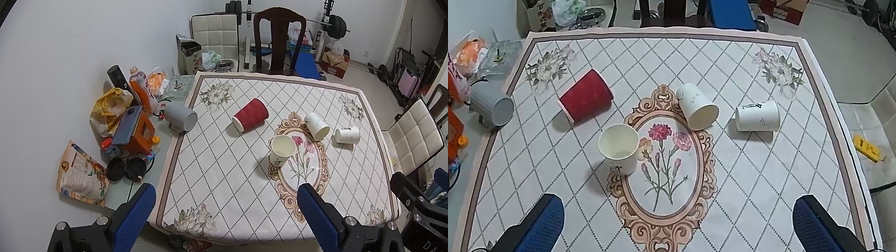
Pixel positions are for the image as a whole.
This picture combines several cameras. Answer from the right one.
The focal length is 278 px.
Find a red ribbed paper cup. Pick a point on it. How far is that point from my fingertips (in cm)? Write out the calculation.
Where the fingertips would meet: at (679, 194), depth ≈ 12.9 cm
Red ribbed paper cup: at (586, 96), depth ≈ 57.5 cm
Ahead = object depth − fingertip depth = 57.5 − 12.9 = 44.6 cm
Right of the fingertips ≈ -19.7 cm
Down from the fingertips ≈ -8.4 cm
Distance = √(ahead² + right² + down²) = √(44.6² + (-19.7)² + (-8.4)²) = 49.5 cm
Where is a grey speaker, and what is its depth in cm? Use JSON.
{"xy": [492, 106], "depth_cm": 53.6}
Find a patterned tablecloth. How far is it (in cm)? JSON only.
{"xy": [590, 235], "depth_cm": 46.4}
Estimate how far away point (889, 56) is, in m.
2.091
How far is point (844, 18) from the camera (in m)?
2.416
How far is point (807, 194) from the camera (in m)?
0.527
